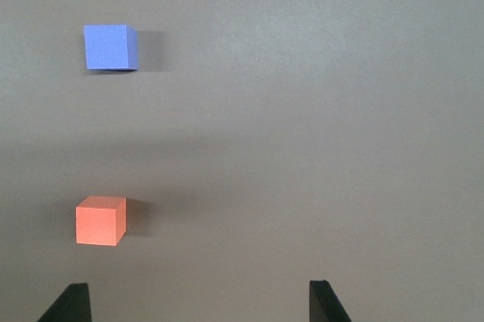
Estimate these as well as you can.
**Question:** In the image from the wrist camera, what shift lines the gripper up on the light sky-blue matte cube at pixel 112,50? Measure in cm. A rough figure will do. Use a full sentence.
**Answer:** The alignment correction needed for the light sky-blue matte cube at pixel 112,50 in the tool frame is 14 cm left and 16 cm up.

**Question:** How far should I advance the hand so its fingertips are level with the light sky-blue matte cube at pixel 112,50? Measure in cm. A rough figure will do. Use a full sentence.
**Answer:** The axial distance from the jaws to the light sky-blue matte cube at pixel 112,50 is 38 cm.

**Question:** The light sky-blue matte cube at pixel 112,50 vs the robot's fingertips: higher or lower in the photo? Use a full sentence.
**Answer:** In the photo, the light sky-blue matte cube at pixel 112,50 appears higher than the robot's fingertips.

